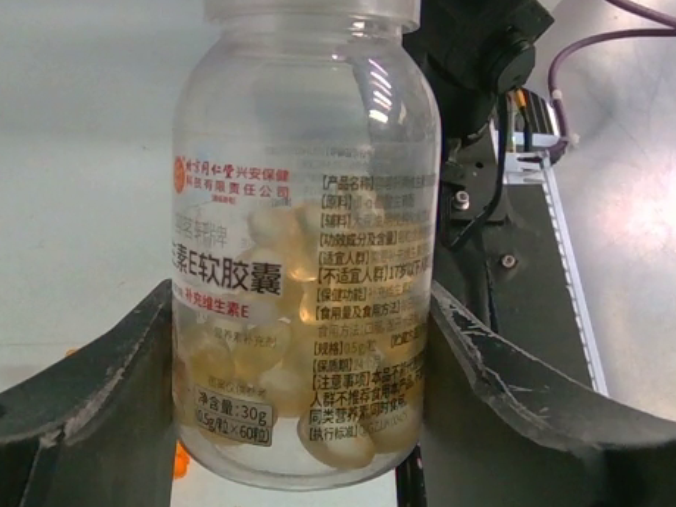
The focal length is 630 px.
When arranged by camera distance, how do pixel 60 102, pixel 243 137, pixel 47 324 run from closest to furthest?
pixel 243 137
pixel 47 324
pixel 60 102

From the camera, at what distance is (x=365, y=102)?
10.2 centimetres

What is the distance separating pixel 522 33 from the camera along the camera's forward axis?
1.261ft

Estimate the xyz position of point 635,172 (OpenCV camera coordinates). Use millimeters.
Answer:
(240, -66, 515)

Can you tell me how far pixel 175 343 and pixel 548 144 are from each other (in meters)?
0.456

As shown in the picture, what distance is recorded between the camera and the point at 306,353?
0.105 meters

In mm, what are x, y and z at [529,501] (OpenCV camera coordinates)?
(22, 28, 75)

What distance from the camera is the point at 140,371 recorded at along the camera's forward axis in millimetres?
98

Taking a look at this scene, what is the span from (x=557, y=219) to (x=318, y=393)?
41.2cm

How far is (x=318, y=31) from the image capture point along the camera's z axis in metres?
0.101

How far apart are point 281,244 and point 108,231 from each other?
35.5cm

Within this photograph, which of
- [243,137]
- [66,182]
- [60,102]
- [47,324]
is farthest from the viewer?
[60,102]

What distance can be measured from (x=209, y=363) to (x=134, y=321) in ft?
0.056

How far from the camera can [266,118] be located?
101mm

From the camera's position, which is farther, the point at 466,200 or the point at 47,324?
the point at 466,200

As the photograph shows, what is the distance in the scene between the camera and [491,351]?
10.0 cm

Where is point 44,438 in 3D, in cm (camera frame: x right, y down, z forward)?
(-3.0, 1.9, 6.4)

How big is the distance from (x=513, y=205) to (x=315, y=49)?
401 millimetres

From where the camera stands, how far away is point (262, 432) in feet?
0.355

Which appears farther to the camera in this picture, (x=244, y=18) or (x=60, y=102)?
(x=60, y=102)

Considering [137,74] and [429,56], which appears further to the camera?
[137,74]

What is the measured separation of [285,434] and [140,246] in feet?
1.121

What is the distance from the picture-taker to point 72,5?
522 mm
